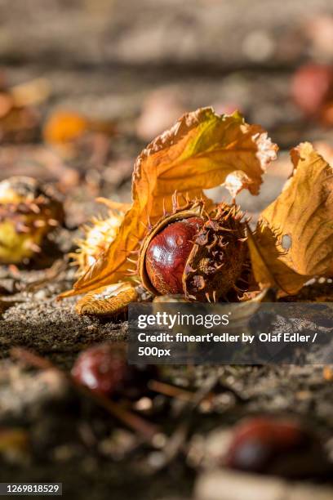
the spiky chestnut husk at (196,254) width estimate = 0.05 m
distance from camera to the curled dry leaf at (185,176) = 0.52 m
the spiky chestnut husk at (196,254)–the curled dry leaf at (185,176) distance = 0.06 m
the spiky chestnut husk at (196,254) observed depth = 0.47 m
